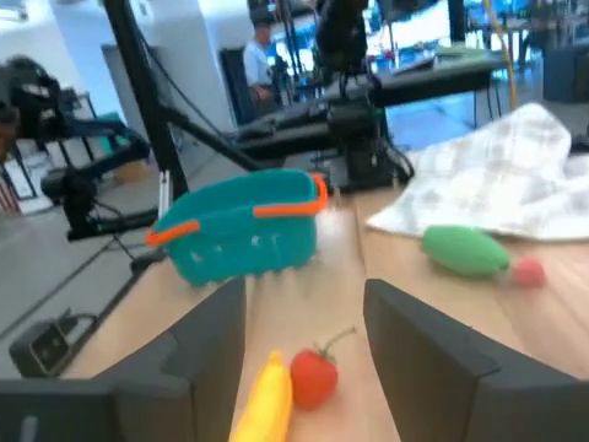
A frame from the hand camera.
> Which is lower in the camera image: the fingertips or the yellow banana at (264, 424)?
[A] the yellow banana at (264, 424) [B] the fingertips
[A]
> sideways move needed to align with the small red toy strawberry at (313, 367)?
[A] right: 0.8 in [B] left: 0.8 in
[A]
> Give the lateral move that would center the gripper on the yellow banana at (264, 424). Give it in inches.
left: 0.6 in
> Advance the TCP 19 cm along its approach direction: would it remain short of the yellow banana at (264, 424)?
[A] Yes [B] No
[B]
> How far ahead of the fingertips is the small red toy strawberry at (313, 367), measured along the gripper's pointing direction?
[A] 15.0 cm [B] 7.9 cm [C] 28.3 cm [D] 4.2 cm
[A]
